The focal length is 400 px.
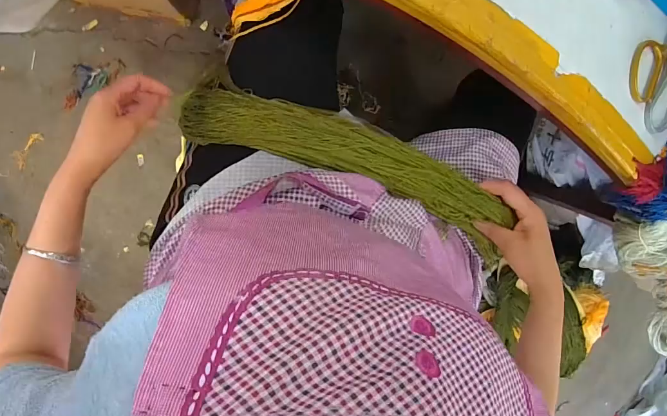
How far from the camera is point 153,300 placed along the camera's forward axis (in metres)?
0.20

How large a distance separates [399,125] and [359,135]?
0.58 m

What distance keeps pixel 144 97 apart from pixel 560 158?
841 millimetres

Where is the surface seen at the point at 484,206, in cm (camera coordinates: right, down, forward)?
(17.6, -0.1, 43.7)

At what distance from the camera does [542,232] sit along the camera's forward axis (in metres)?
0.41

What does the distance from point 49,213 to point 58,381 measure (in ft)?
0.65

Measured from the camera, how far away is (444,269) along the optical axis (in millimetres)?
448

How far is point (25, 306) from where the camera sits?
0.28 meters

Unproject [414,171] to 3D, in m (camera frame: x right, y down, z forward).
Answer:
(0.091, -0.038, 0.435)

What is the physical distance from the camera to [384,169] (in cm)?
43.6

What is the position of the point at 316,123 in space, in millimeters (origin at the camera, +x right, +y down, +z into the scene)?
(-17, -91, 428)

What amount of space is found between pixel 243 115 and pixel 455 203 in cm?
25.6

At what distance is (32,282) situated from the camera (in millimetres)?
294

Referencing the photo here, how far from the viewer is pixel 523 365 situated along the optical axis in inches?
15.78

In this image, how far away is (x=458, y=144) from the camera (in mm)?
493

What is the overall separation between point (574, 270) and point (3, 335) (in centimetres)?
117.6

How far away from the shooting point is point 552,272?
400mm
